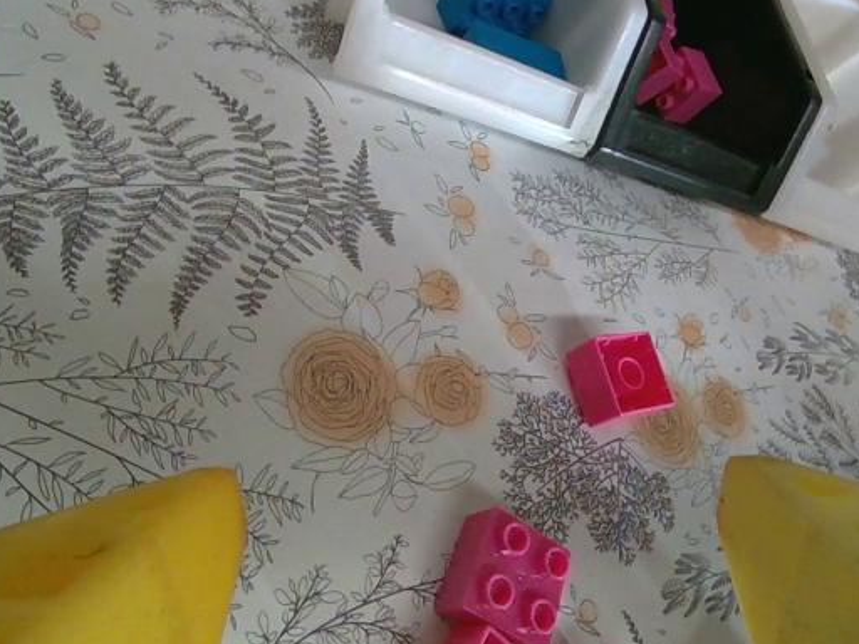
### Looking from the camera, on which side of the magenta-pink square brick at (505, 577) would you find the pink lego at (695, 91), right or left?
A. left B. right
B. right

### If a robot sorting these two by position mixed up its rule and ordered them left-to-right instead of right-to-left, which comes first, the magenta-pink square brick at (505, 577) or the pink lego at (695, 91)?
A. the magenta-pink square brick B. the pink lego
A. the magenta-pink square brick

